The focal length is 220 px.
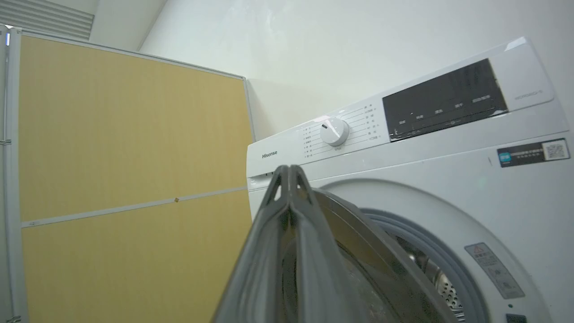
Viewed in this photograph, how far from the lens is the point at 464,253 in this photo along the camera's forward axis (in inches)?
12.54

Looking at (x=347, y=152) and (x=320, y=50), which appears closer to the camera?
(x=347, y=152)

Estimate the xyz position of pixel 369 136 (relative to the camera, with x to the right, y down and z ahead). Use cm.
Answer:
(14.9, -4.2, 39.1)

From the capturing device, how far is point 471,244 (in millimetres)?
312

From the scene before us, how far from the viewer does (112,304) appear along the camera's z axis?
2.517 ft

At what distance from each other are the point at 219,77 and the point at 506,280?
53.47 inches

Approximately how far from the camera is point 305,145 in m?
0.491

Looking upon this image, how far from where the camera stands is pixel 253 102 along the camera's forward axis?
1243mm

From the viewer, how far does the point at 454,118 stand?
0.991ft

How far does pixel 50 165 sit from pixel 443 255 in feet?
3.686

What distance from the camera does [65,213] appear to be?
2.356ft

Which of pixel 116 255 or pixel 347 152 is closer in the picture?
pixel 347 152

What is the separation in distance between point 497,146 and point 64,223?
113.0cm

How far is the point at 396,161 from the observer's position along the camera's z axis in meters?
0.357

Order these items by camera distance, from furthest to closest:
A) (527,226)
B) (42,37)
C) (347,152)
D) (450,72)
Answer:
1. (42,37)
2. (347,152)
3. (450,72)
4. (527,226)

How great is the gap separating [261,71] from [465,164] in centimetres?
106.5

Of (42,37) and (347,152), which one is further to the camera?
(42,37)

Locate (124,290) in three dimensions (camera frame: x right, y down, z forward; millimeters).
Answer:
(-602, 491, 801)

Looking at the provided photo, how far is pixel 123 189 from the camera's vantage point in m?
0.855

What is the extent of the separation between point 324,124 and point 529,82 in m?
0.290

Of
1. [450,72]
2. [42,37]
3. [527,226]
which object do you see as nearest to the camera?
[527,226]

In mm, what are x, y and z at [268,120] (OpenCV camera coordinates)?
(-88, -211, 1169)

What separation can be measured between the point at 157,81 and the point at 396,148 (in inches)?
42.80
